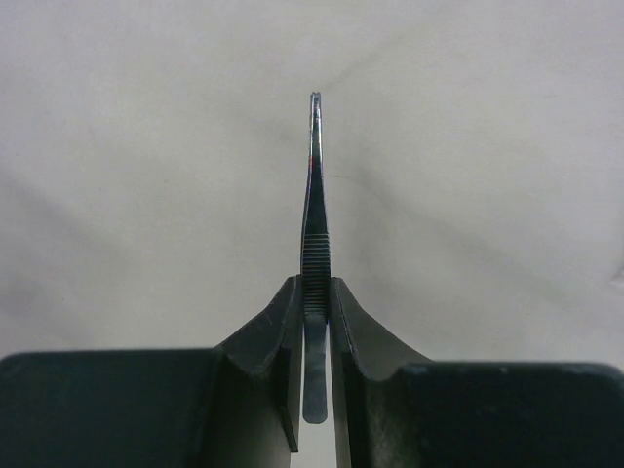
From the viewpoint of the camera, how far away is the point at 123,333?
227mm

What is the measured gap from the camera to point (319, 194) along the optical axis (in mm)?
133

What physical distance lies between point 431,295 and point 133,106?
181mm

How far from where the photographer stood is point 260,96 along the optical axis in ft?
0.608

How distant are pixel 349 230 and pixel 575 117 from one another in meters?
0.113

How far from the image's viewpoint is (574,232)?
0.177 meters

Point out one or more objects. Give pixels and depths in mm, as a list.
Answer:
- cloth (145, 146): 200 mm

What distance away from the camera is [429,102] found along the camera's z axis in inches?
6.87

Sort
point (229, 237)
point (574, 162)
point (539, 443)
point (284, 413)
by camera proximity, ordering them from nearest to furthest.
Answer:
point (539, 443) < point (284, 413) < point (574, 162) < point (229, 237)

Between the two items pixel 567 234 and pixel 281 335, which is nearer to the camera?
pixel 281 335

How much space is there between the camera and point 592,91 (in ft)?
0.537

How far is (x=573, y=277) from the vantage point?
0.596 ft

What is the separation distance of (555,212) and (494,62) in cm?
7.3

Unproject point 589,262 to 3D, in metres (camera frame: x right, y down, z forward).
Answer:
(0.127, 0.011, 0.179)

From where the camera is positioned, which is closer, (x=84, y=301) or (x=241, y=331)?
(x=241, y=331)

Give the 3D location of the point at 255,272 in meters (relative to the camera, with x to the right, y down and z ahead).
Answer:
(-0.034, 0.017, 0.205)

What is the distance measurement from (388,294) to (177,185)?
4.88 inches

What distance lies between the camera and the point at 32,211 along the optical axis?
21.8 cm
